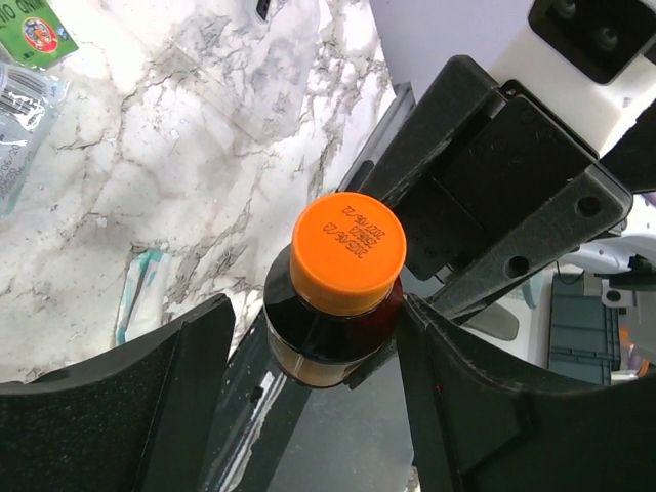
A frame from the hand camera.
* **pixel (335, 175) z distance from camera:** 0.48 m
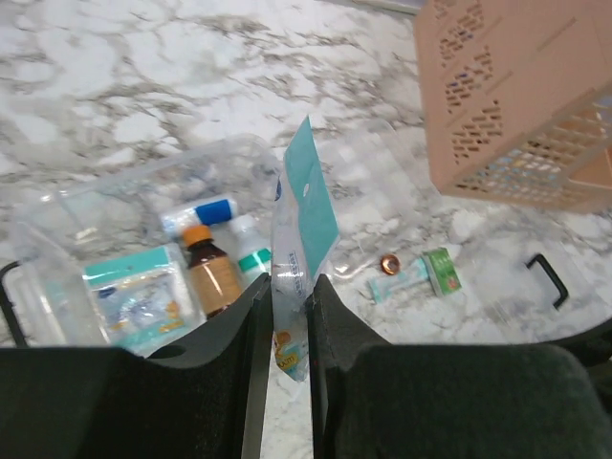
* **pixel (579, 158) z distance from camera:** 0.45 m
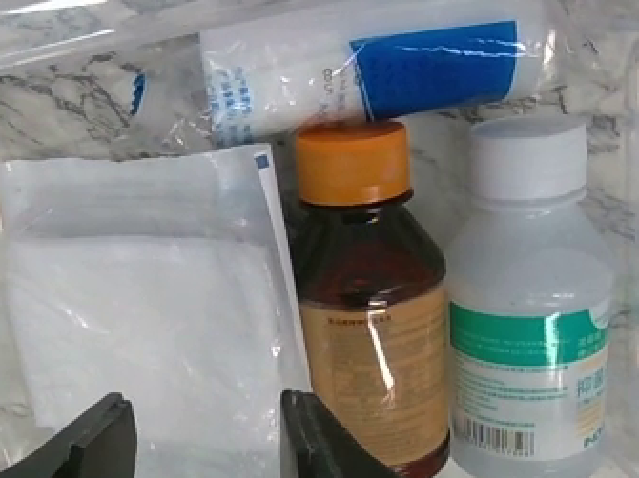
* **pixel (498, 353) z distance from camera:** 0.20 m
